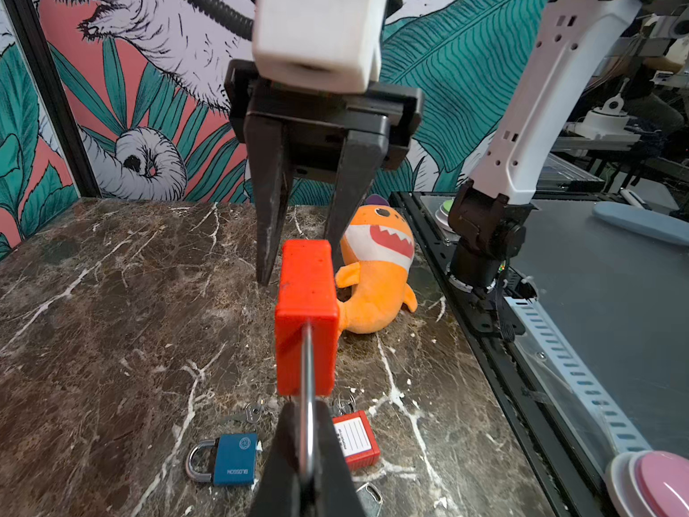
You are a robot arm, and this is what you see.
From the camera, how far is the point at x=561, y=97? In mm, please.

339 mm

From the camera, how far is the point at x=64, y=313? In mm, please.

360 mm

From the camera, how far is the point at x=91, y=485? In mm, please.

238 mm

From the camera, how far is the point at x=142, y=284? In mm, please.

420 mm

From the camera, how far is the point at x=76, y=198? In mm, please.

617 mm

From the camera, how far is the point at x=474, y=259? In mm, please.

462 mm

